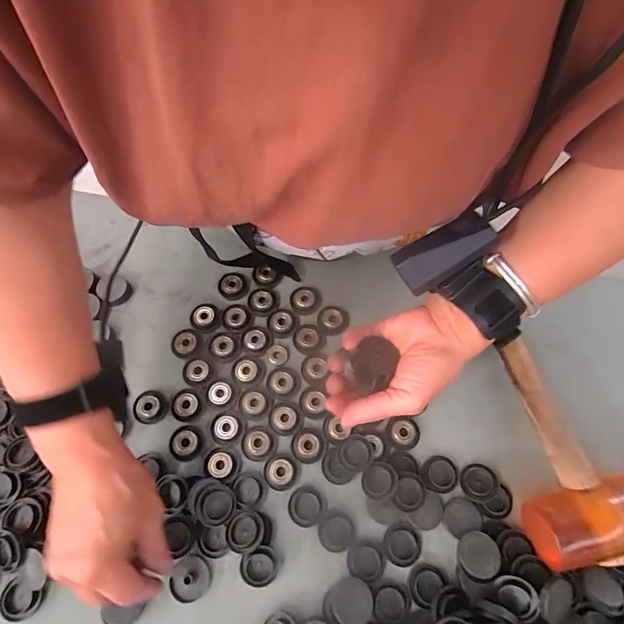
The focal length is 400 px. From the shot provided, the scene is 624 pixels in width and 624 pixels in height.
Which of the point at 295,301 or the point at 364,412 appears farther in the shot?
the point at 295,301

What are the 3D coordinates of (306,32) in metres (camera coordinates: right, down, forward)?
(-0.002, -0.121, 0.171)

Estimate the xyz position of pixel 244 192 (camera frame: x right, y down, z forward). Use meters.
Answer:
(-0.040, -0.071, 0.235)

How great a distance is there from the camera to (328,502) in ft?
1.17

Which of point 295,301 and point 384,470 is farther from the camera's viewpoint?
point 295,301

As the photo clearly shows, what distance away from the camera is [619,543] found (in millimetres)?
307

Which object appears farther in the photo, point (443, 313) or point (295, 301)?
point (295, 301)

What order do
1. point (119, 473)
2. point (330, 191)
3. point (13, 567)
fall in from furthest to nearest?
point (13, 567) → point (119, 473) → point (330, 191)

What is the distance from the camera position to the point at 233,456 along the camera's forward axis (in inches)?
14.72

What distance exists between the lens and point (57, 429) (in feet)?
0.84

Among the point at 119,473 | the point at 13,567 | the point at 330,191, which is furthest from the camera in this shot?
the point at 13,567

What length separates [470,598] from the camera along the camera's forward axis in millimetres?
325

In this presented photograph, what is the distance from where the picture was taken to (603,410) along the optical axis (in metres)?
0.40

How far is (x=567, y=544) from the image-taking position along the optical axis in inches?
12.14

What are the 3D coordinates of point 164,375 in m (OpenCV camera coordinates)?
(-0.152, 0.065, 0.407)

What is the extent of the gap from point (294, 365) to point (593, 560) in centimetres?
29.8

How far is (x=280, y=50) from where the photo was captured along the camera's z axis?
0.18 meters

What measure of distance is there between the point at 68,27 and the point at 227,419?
309mm

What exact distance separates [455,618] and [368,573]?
0.07m

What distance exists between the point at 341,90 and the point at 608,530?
373mm

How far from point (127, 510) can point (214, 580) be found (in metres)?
0.13

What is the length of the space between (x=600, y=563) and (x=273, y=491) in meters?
0.27

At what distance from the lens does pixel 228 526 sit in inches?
13.41
